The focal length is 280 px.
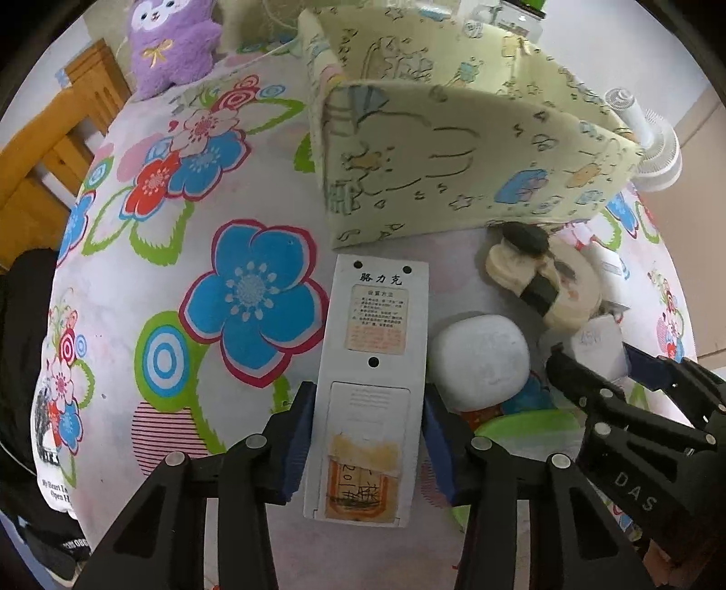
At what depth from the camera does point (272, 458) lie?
0.070m

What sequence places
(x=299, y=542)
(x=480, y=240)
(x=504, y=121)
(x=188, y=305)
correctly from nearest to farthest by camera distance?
1. (x=504, y=121)
2. (x=299, y=542)
3. (x=188, y=305)
4. (x=480, y=240)

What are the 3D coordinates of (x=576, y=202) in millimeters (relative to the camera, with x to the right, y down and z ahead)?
(139, -75, 133)

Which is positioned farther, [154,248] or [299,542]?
[154,248]

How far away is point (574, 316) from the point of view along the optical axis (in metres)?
0.121

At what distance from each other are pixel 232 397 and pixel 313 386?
0.050 metres

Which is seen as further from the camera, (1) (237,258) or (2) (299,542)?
(1) (237,258)

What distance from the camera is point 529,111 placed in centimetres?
6.6

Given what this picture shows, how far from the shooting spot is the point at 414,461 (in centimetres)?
9.4

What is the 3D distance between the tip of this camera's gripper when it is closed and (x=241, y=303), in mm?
78

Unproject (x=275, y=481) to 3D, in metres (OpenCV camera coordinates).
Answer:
(-0.024, 0.044, 0.063)

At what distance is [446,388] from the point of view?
121 millimetres

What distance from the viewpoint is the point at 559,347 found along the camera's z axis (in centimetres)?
12.1

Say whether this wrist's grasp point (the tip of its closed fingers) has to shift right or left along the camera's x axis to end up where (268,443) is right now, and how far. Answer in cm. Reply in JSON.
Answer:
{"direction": "left", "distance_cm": 2.9}

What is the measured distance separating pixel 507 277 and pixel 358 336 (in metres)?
0.087

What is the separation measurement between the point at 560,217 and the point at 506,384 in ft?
0.422

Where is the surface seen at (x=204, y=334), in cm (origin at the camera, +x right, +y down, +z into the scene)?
(-8.7, 0.9, 13.2)

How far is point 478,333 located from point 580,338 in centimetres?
6.0

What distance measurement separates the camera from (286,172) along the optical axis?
0.164 metres

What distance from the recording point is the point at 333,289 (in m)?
0.125

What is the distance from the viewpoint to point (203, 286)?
0.139 meters

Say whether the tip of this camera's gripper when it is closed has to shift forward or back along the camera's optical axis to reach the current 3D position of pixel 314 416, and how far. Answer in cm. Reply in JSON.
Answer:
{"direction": "back", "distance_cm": 2.8}

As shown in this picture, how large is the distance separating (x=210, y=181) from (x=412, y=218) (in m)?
0.144

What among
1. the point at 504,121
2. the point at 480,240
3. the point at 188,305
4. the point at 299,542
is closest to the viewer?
the point at 504,121

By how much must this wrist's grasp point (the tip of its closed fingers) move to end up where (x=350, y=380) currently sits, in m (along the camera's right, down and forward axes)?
(-0.006, -0.009, -0.022)

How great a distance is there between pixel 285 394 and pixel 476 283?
0.120 metres

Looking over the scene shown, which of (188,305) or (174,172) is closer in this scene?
(188,305)
